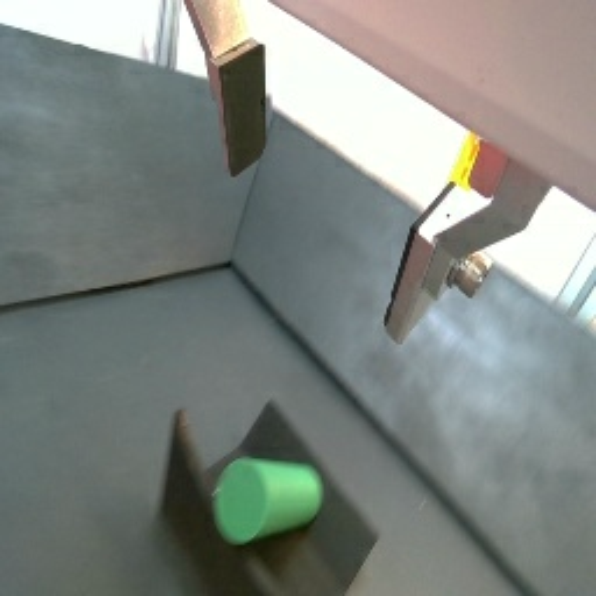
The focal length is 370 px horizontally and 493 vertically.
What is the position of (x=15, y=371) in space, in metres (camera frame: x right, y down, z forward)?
(-0.227, 0.044, 0.297)

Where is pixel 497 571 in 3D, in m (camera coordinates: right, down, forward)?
(0.186, 0.183, 0.325)

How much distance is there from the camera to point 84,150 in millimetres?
392

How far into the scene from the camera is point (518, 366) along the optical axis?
0.379 meters

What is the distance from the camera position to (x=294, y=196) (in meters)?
0.533

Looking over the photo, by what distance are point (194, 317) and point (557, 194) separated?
1.525 feet

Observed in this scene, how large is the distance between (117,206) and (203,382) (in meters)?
0.186

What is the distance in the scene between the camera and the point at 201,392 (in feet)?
1.155

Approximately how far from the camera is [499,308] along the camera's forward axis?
40.5 cm

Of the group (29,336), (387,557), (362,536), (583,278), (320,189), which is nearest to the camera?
(362,536)

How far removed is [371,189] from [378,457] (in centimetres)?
27.1

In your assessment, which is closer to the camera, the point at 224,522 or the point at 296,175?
the point at 224,522

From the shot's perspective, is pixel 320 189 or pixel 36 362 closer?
pixel 36 362

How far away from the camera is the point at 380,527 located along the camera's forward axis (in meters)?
0.316

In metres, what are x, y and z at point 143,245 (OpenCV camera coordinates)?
(-0.174, -0.049, 0.429)

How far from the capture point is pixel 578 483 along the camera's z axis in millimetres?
332

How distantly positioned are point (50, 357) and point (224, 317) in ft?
0.603

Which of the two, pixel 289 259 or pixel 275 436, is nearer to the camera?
pixel 275 436

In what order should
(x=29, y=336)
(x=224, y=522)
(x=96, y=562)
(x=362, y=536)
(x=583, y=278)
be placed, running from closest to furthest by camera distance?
(x=224, y=522) < (x=96, y=562) < (x=362, y=536) < (x=29, y=336) < (x=583, y=278)

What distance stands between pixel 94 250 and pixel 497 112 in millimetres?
409

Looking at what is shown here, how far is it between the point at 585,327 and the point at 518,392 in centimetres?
9.2

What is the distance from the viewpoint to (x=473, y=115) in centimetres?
6.9

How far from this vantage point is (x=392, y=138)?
1.876 feet
